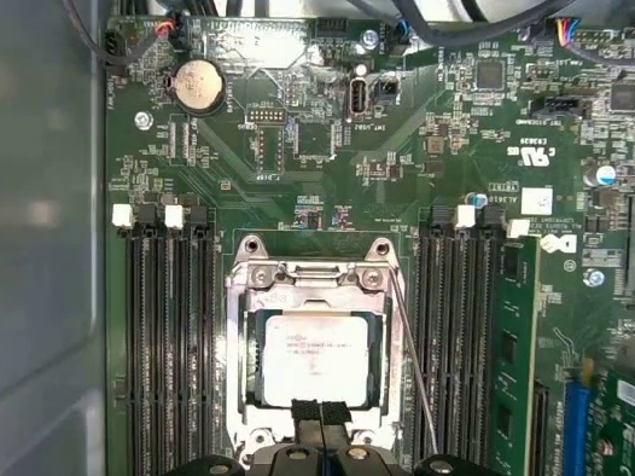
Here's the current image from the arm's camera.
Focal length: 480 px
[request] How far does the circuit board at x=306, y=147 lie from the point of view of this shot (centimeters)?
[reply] roughly 20.7 cm
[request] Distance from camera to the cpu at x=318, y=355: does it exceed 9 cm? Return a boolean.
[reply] true
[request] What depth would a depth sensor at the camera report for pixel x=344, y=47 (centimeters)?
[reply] roughly 20.6 cm
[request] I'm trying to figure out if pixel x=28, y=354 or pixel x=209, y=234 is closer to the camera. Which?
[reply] pixel x=28, y=354
